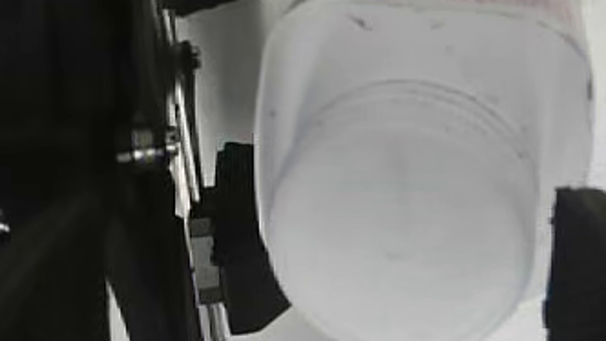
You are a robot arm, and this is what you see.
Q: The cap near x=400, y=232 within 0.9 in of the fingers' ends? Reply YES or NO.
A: YES
